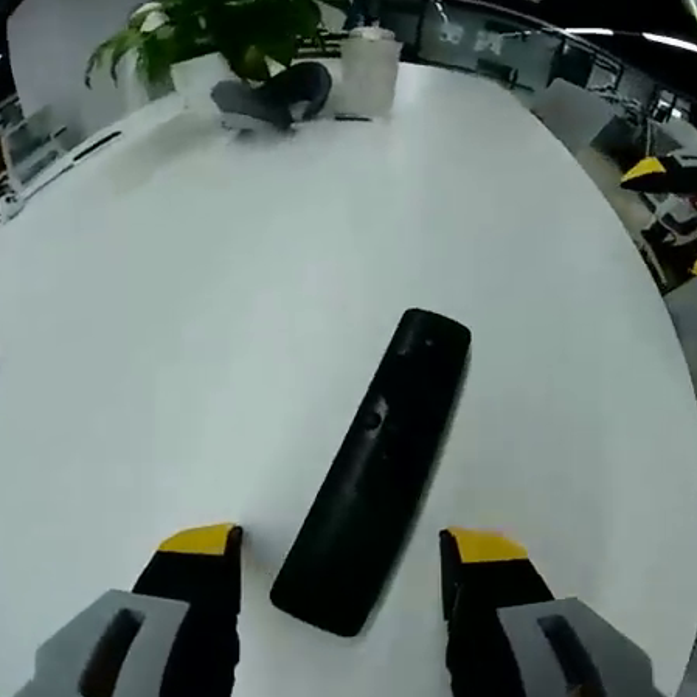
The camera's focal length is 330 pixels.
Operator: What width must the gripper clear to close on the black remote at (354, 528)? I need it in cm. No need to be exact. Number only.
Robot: 4
